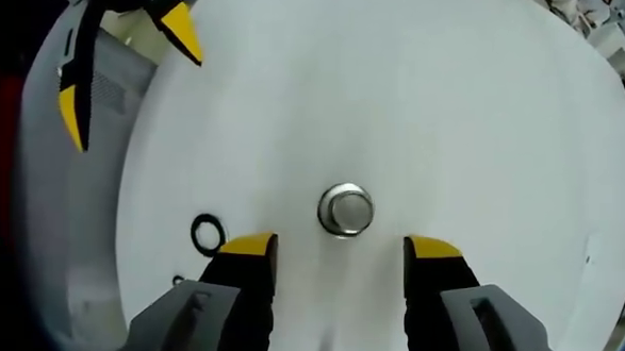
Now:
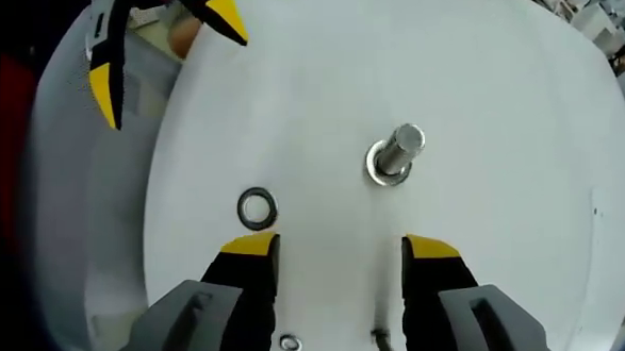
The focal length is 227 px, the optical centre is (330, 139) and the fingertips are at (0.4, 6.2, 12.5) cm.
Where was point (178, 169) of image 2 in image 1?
[145, 180]
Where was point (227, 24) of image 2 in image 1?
[181, 43]
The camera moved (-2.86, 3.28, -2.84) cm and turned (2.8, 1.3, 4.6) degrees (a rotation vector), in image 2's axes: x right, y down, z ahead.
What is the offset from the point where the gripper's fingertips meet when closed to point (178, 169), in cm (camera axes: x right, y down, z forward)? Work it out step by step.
In image 1: (145, 180)
Lens distortion: too large to triangulate
Depth by eye ≈ 18.2 cm
Right of the camera ≈ -14.7 cm
Down from the camera ≈ 2.9 cm
From the fingertips = (right, down, depth) − fingertips = (-14.7, 2.9, 18.2) − (0.4, 6.2, 12.5) = (-15.1, -3.3, 5.7) cm
Between the fingers? no
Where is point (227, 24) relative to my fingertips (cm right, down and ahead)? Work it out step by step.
In image 1: (181, 43)
Lens distortion: too large to triangulate
Depth by eye ≈ 14.2 cm
Right of the camera ≈ -7.8 cm
Down from the camera ≈ -8.6 cm
From the fingertips = (right, down, depth) − fingertips = (-7.8, -8.6, 14.2) − (0.4, 6.2, 12.5) = (-8.2, -14.8, 1.7) cm
Between the fingers? no
